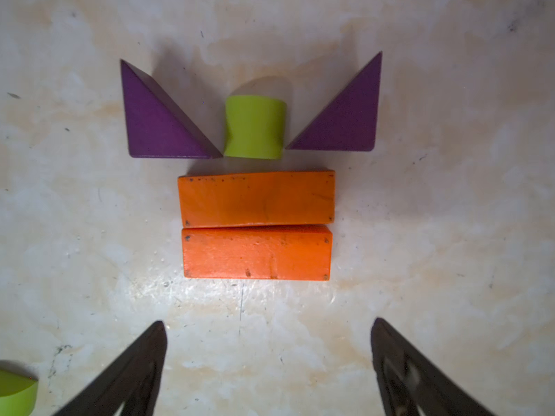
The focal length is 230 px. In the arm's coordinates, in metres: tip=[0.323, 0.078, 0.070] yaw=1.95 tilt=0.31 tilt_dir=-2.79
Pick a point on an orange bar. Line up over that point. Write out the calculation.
Orange bar: pixel (283, 252)
Spot straight below the gripper: (263, 280)
Offset right in the picture ≈ 0.013 m
Offset up in the picture ≈ 0.016 m
Picture right, in the arm's axes = (cos(yaw), sin(yaw)) = (cos(1.95), sin(1.95)) = (-0.370, 0.929)
Picture up, in the arm's axes = (-sin(yaw), cos(yaw)) = (-0.929, -0.370)
Move = offset right * picture right + offset up * picture up = 0.013 * (-0.370, 0.929) + 0.016 * (-0.929, -0.370) = (-0.020, 0.006) m
Target = tip + move = (0.323, 0.078) + (-0.020, 0.006) = (0.303, 0.084) m
Distance to move = sqrt((-0.020)^2 + 0.006^2) = 0.021 m
Lined up before the move (within 0.02 m)? 0.021 >= 0.02, so no
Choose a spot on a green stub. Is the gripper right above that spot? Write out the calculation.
Green stub: pixel (253, 113)
Spot straight below the gripper: (263, 280)
Offset right in the picture ≈ -0.006 m
Offset up in the picture ≈ 0.092 m
Picture right, in the arm's axes = (cos(yaw), sin(yaw)) = (cos(1.95), sin(1.95)) = (-0.370, 0.929)
Picture up, in the arm's axes = (-sin(yaw), cos(yaw)) = (-0.929, -0.370)
Move = offset right * picture right + offset up * picture up = -0.006 * (-0.370, 0.929) + 0.092 * (-0.929, -0.370) = (-0.083, -0.040) m
Target = tip + move = (0.323, 0.078) + (-0.083, -0.040) = (0.240, 0.038) m
Distance to move = sqrt((-0.083)^2 + (-0.040)^2) = 0.092 m
Lined up (within 0.02 m)? 0.092 >= 0.02, so no
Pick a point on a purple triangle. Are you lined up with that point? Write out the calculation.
Purple triangle: pixel (341, 129)
Spot straight below the gripper: (263, 280)
Offset right in the picture ≈ 0.039 m
Offset up in the picture ≈ 0.081 m
Picture right, in the arm's axes = (cos(yaw), sin(yaw)) = (cos(1.95), sin(1.95)) = (-0.370, 0.929)
Picture up, in the arm's axes = (-sin(yaw), cos(yaw)) = (-0.929, -0.370)
Move = offset right * picture right + offset up * picture up = 0.039 * (-0.370, 0.929) + 0.081 * (-0.929, -0.370) = (-0.090, 0.006) m
Target = tip + move = (0.323, 0.078) + (-0.090, 0.006) = (0.233, 0.084) m
Distance to move = sqrt((-0.090)^2 + 0.006^2) = 0.090 m
Lined up (within 0.02 m)? 0.090 >= 0.02, so no
